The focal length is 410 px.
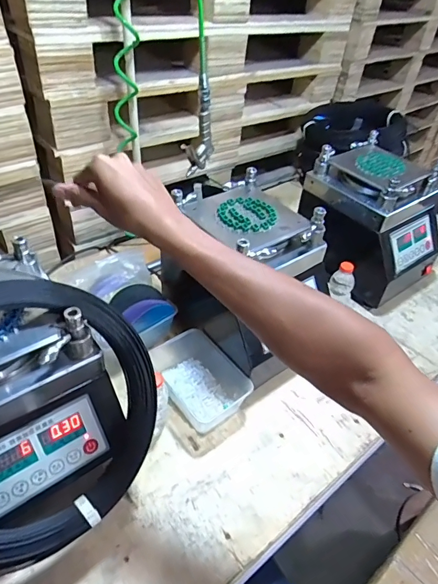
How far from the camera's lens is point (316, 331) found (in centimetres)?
36.9

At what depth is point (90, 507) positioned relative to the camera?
1.653 feet

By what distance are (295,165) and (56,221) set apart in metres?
0.797

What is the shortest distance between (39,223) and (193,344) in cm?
53.9

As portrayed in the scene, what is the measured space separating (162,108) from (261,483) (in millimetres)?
1038

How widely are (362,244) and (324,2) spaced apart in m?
0.814

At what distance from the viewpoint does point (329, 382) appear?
0.369m

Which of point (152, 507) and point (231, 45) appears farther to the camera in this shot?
point (231, 45)

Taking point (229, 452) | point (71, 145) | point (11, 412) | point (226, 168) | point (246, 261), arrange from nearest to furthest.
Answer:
point (246, 261) < point (11, 412) < point (229, 452) < point (71, 145) < point (226, 168)

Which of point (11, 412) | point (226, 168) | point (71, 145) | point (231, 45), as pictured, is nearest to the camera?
point (11, 412)

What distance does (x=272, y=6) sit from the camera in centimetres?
123.2

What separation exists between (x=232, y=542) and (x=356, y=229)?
0.671 metres

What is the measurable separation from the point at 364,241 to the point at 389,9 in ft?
4.057

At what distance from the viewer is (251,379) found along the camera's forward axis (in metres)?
0.695

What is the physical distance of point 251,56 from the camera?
1454 millimetres

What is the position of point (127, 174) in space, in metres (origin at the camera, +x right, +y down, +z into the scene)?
(-0.097, -0.124, 0.431)

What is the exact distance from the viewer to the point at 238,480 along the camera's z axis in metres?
0.642

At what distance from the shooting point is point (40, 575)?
0.526m

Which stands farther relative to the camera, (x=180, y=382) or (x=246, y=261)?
(x=180, y=382)

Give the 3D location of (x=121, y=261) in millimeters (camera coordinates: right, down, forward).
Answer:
(-192, -60, 802)

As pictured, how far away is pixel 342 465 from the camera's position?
0.682 meters

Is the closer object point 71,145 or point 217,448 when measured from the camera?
point 217,448

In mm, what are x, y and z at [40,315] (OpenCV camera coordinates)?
(-219, 29, 500)
